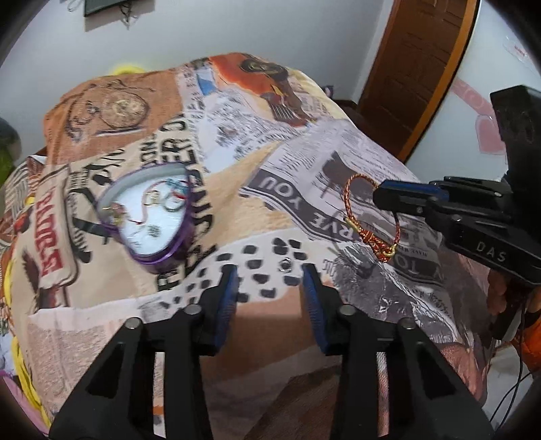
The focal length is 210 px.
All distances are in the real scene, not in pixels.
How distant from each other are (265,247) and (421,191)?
0.120m

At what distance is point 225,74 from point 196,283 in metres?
0.625

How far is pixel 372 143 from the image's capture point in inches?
12.67

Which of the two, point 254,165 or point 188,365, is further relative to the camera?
point 254,165

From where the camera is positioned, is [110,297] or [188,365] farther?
[110,297]

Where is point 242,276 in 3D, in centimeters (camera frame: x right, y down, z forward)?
(-1.8, 3.8, 13.2)

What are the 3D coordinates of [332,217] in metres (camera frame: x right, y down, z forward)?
(0.055, -0.001, 0.181)

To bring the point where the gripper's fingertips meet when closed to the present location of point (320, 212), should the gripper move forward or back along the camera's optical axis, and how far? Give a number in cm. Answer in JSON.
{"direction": "forward", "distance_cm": 5.2}

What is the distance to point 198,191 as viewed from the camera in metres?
0.210

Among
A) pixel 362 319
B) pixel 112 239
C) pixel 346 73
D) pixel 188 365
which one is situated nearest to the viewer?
pixel 188 365

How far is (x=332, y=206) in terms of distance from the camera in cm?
19.1

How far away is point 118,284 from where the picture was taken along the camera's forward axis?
5.52 inches

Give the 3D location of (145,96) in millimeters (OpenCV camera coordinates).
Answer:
(-325, -314, 399)

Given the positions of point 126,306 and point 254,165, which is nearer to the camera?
point 126,306

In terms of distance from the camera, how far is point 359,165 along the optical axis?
27.4 centimetres

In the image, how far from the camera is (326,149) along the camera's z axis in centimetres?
25.4

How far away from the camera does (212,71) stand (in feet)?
1.714

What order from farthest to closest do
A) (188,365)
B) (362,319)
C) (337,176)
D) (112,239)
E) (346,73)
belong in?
1. (346,73)
2. (337,176)
3. (112,239)
4. (362,319)
5. (188,365)

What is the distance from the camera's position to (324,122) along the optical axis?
33.6cm

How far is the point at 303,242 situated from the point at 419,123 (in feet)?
4.003

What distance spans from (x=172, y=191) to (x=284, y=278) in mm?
127

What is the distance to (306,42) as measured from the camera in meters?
1.145

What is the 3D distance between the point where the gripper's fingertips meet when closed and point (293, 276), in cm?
1.9

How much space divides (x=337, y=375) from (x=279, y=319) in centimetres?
5.0

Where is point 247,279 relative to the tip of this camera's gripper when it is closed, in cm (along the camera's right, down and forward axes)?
(-1.5, 0.5, 0.1)

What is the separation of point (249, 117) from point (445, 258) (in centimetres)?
31.9

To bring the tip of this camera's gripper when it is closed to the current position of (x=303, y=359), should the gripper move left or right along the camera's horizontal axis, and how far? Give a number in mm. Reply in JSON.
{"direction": "right", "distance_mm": 18}
